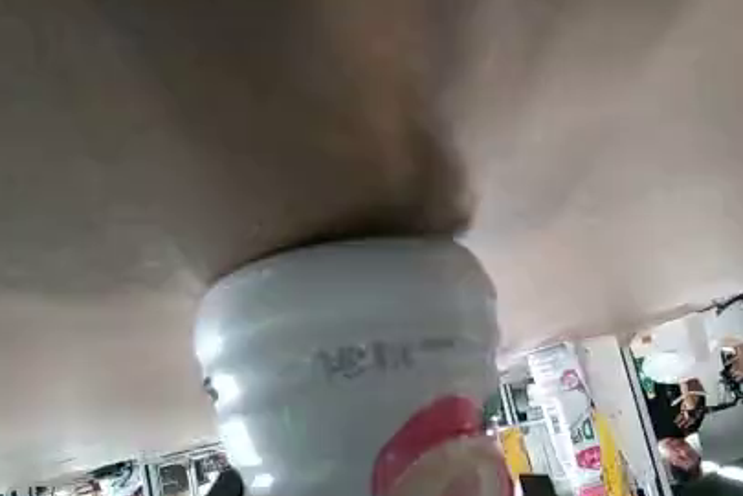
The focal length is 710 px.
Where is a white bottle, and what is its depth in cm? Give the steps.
Position in the image: (343, 355)
Edges: (247, 486), (502, 461)
Apparent span = sqrt((502 - 247)**2 + (486 - 461)**2) = 256 px
Real span ~ 4.3 cm
Distance from the camera = focal length * real span / apparent span = 710 * 4.3 / 256 = 11.9 cm
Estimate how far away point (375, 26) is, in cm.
6.4
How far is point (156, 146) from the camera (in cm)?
7.7
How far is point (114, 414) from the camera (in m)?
0.370
